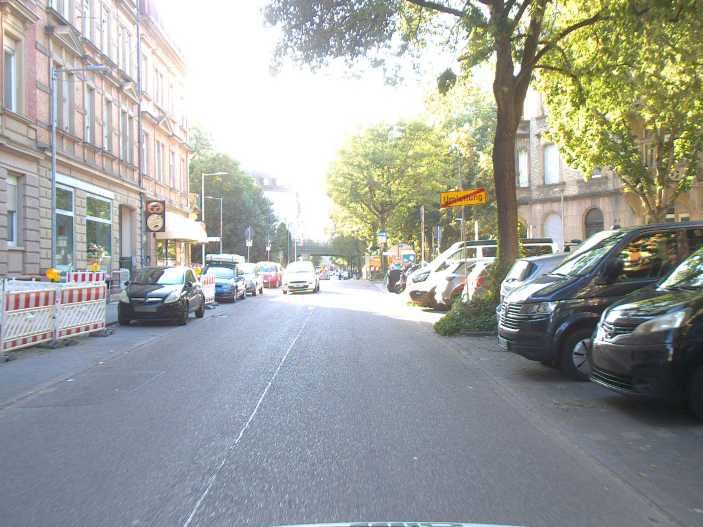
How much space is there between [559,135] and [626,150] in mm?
3224

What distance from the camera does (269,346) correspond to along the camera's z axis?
13.1 m

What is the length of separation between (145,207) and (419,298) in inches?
667

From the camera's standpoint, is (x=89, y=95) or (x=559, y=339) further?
(x=89, y=95)

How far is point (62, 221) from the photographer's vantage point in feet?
82.1

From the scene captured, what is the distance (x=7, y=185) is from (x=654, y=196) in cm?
2836

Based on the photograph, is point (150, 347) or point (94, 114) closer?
point (150, 347)

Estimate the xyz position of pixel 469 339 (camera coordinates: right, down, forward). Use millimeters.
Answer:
(2329, 1420, 13913)

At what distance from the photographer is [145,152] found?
34.5m

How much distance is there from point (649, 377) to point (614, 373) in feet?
2.21

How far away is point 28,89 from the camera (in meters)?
21.4

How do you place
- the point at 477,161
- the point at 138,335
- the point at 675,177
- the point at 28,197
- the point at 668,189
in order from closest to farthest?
1. the point at 138,335
2. the point at 28,197
3. the point at 668,189
4. the point at 675,177
5. the point at 477,161

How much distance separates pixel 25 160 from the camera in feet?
69.6

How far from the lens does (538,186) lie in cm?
4021

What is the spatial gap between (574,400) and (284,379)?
375 centimetres

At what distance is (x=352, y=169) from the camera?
52.7 metres

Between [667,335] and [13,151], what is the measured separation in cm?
1881

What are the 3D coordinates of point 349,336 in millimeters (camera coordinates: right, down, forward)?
(-38, 1447, 14829)

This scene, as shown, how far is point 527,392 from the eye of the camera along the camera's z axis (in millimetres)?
8416

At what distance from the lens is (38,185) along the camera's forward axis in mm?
21903

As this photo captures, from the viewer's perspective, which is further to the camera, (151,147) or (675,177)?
(151,147)

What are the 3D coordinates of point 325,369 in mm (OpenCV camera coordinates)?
(-372, 1468, 10356)

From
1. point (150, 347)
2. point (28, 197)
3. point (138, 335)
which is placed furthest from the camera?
point (28, 197)
